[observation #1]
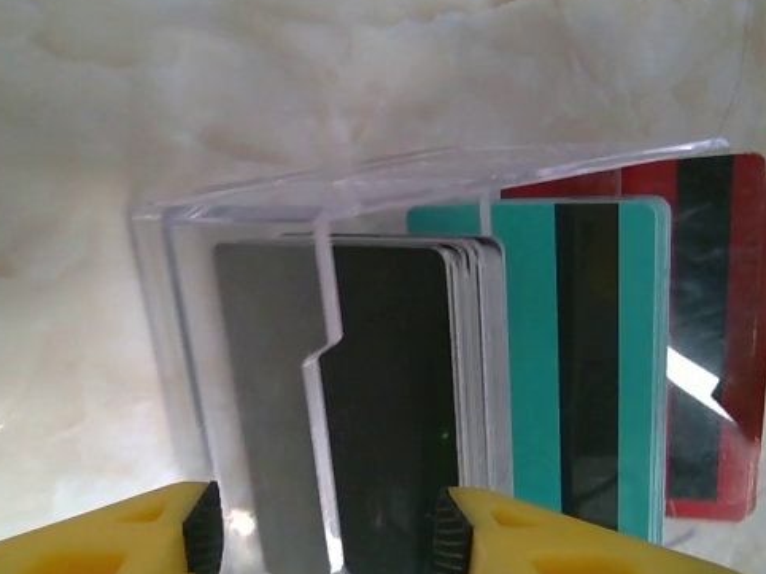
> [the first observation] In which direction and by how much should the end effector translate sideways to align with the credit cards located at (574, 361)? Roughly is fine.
Looks like 2 inches right.
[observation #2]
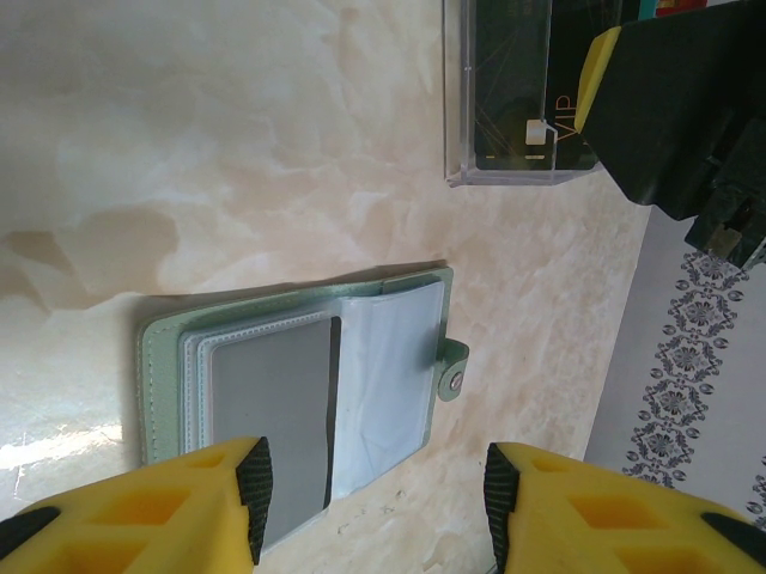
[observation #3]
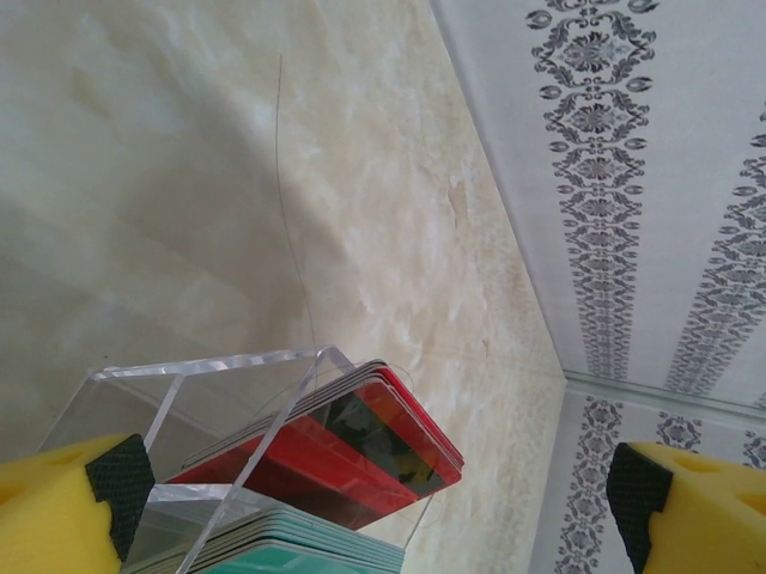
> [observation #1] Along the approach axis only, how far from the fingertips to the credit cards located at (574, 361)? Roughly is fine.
The credit cards located at (574, 361) is 2 inches ahead.
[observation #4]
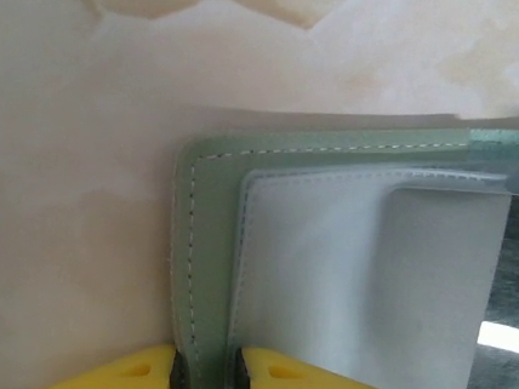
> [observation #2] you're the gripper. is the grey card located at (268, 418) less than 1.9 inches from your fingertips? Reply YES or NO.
NO
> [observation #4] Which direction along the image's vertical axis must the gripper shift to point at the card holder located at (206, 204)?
Up, in its own frame.
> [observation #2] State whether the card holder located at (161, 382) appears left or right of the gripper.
Confirmed: left.
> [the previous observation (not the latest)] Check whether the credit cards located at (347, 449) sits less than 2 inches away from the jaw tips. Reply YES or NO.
YES
